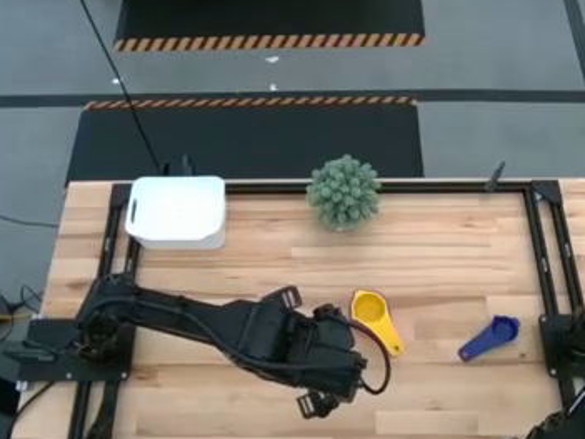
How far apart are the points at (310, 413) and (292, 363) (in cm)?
15.3
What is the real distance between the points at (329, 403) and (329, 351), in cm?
12.9
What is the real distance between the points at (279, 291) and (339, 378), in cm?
19.3
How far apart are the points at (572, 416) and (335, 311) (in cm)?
34.2
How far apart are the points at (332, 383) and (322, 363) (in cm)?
2.7
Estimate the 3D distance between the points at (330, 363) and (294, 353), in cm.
4.3
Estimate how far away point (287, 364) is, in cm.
59.9
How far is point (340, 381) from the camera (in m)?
0.60
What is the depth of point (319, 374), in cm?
61.0
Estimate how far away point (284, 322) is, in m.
0.59
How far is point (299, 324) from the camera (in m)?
0.62
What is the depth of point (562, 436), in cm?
70.9
